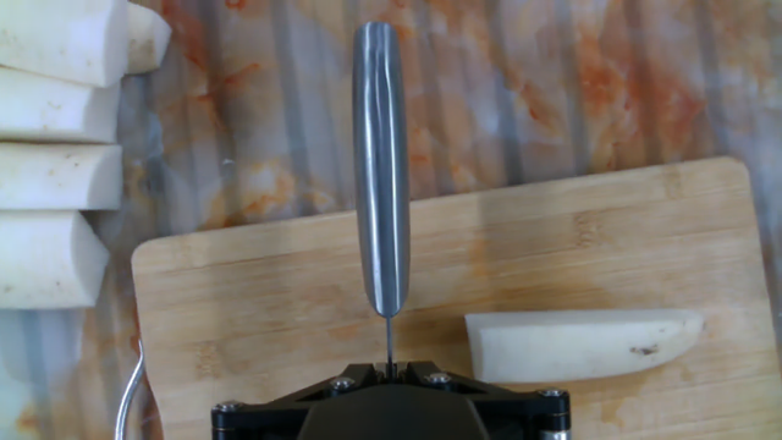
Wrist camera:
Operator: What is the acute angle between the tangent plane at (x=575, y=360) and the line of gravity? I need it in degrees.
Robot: 73°
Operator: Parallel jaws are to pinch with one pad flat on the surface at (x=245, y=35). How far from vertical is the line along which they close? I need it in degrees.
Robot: 0°
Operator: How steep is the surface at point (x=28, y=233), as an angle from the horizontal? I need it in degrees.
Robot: 9°
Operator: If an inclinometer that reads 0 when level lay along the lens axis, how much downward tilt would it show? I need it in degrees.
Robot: 88°
